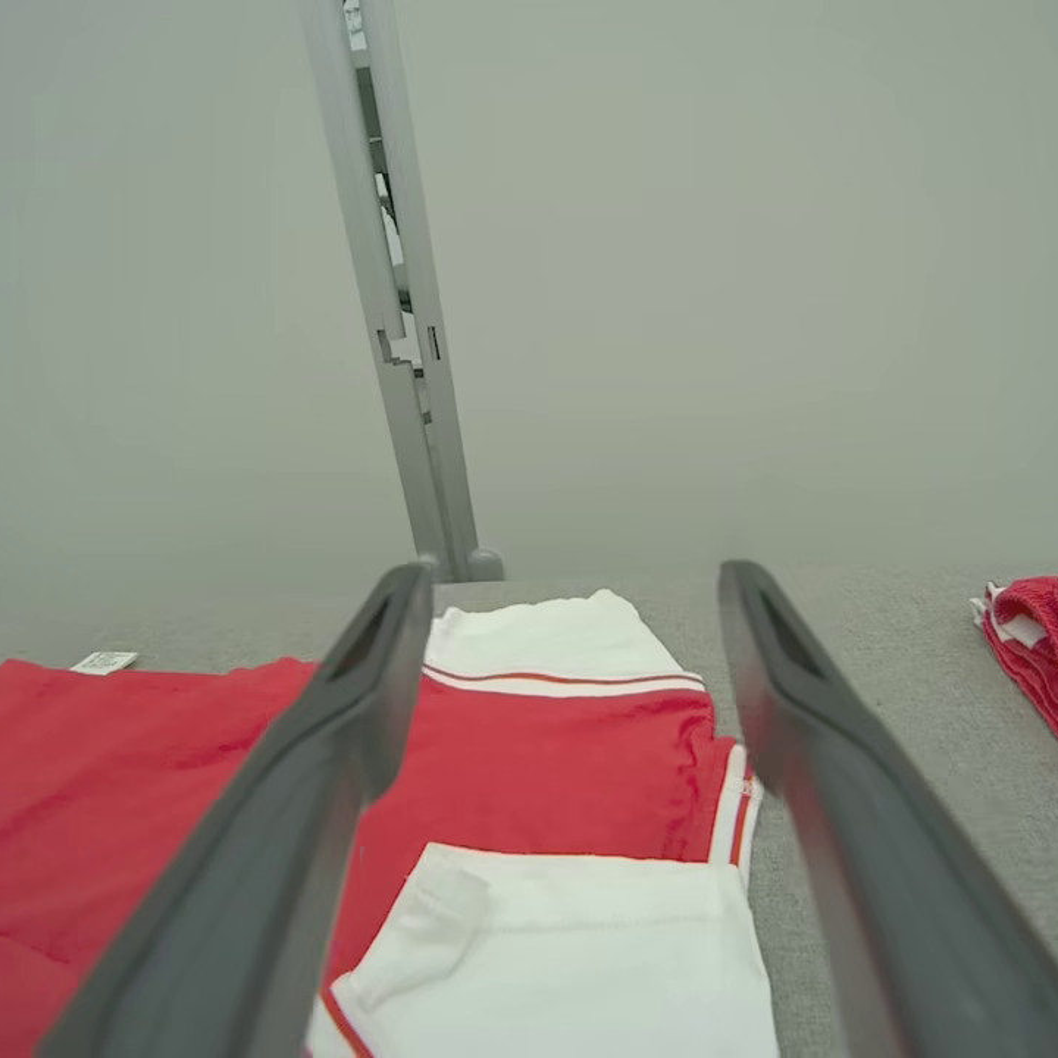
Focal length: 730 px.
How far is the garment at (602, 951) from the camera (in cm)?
23.6
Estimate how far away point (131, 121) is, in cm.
70.3
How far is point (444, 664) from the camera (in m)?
0.40
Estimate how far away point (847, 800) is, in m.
0.07
